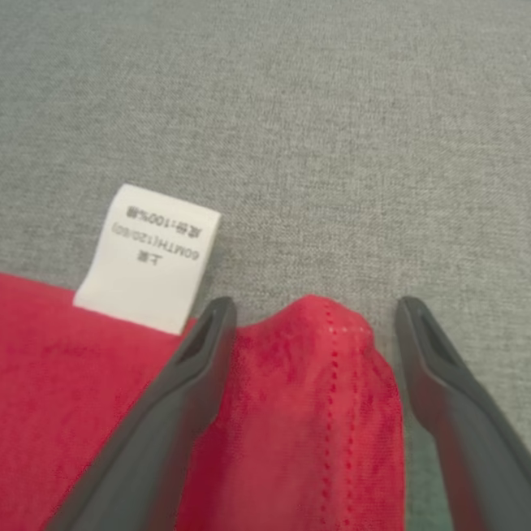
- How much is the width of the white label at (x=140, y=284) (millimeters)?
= 24
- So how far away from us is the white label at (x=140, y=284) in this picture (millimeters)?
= 92
